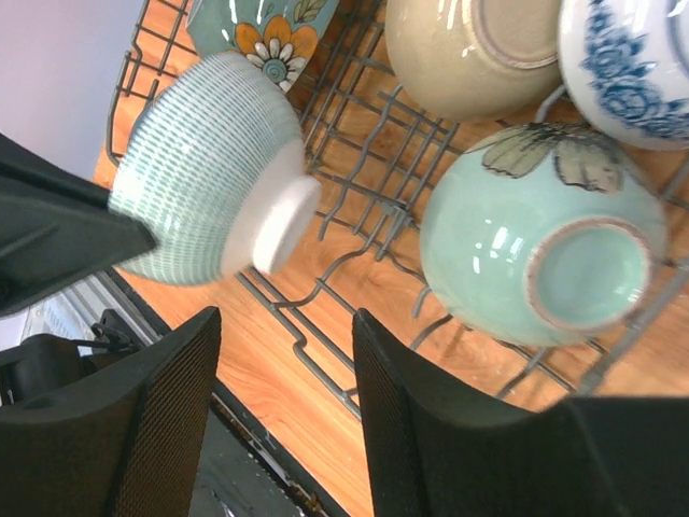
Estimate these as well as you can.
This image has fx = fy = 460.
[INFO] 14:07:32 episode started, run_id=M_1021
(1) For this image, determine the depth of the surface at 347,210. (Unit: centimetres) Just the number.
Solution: 38.0
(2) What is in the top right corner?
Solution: It is a white bowl with a blue floral pattern.
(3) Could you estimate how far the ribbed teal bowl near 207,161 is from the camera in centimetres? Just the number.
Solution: 16.3
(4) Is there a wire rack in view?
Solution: Yes, there is.
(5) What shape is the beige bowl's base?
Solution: Round, like a ring.
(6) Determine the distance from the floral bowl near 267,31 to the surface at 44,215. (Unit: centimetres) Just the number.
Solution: 20.0
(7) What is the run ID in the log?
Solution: The run ID is M_1021.
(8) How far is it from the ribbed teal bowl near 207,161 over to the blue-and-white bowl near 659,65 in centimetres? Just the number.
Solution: 18.3
